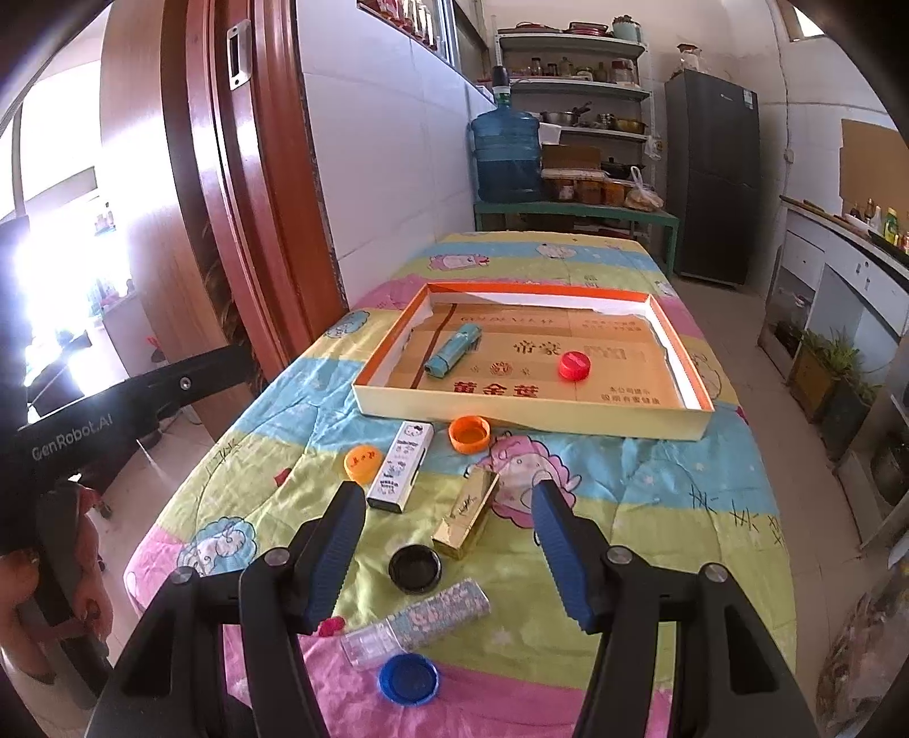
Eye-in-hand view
### Counting sideways only, which of the red bottle cap at 575,365 or the black cap at 415,567 sits farther from the right side of the frame?
The black cap

### If a lamp at the camera lit two equally pale objects, which would get less light, the teal lighter at 455,347 or the gold lighter at 459,526?
The teal lighter

### Moving straight from the camera at a steady speed, which of the orange cap at 468,431 or the black cap at 415,567 would be reached sooner?
The black cap

### Judging sizes from this photo as if everything were the same distance away, would you overestimate or underestimate the size of the gold lighter at 459,526 relative to the teal lighter at 455,347?
Overestimate

